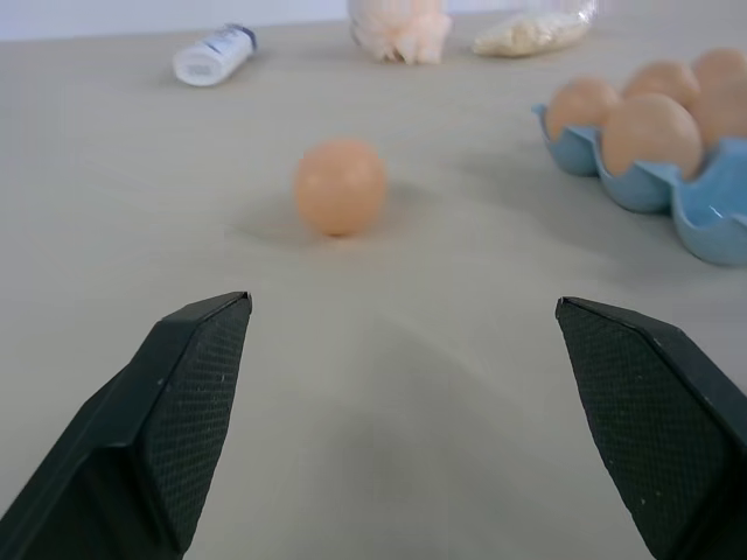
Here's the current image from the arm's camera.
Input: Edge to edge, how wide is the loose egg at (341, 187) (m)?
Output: 0.041 m
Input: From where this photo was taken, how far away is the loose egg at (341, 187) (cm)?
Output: 19.2 cm
